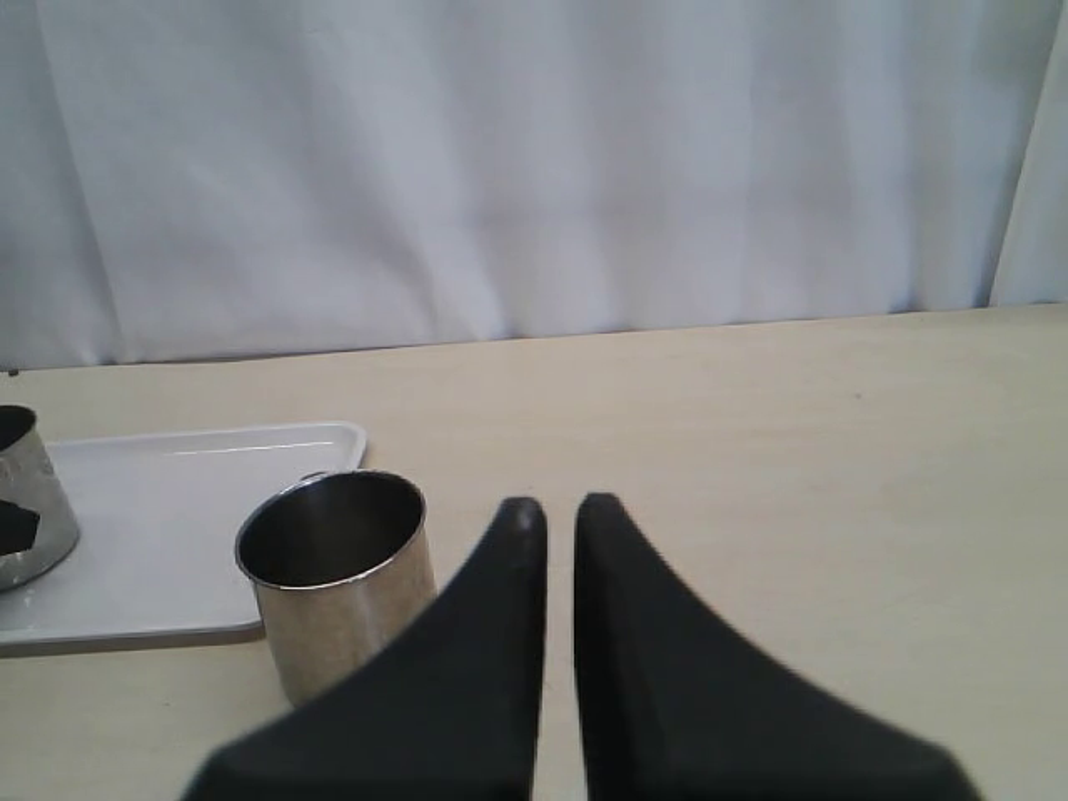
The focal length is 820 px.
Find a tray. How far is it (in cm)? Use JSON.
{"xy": [161, 501], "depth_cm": 53.7}
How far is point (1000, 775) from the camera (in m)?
0.313
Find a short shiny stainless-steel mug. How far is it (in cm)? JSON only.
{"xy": [336, 554], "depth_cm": 40.9}
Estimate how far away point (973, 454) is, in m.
0.504
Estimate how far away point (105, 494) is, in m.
0.549
